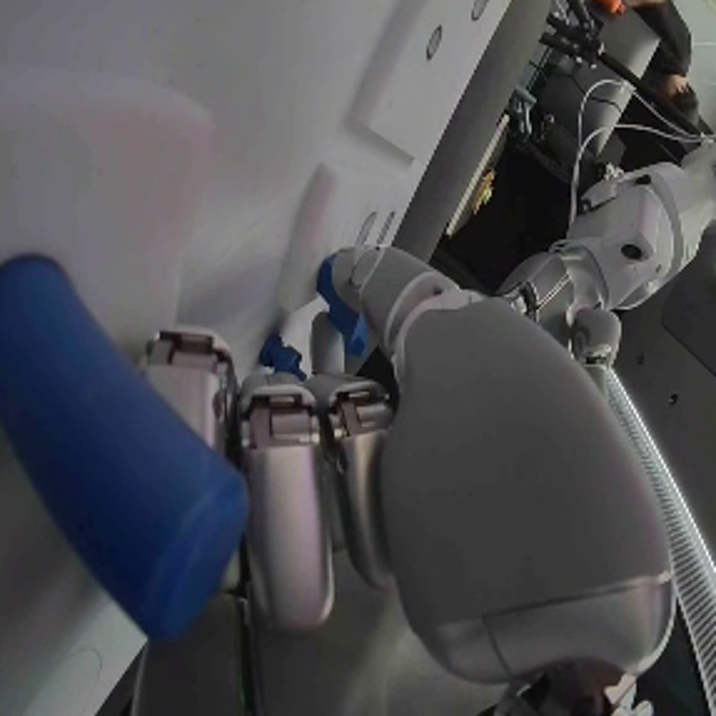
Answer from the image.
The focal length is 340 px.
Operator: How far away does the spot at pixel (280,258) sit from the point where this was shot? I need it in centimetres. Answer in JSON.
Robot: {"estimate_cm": 12.7}
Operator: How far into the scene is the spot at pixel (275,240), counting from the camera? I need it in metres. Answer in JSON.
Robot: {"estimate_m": 0.116}
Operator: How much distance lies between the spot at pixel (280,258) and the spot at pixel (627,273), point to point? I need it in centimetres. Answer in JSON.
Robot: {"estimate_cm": 31.3}
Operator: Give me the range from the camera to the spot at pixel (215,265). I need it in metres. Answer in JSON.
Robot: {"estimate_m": 0.091}
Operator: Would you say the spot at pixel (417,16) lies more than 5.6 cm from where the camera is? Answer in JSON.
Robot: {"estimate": true}
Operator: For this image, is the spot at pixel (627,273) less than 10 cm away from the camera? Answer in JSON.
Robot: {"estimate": false}
